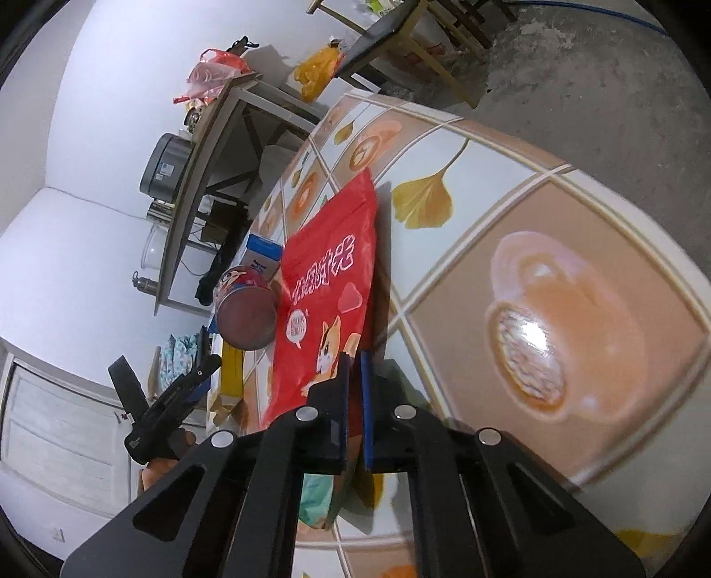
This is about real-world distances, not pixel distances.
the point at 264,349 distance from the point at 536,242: 25.6 cm.
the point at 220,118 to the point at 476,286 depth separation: 58.3 cm.
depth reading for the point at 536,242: 7.7 cm.
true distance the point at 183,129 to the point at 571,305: 124.1 cm.
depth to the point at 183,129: 80.0 cm.
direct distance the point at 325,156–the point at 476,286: 26.0 cm.
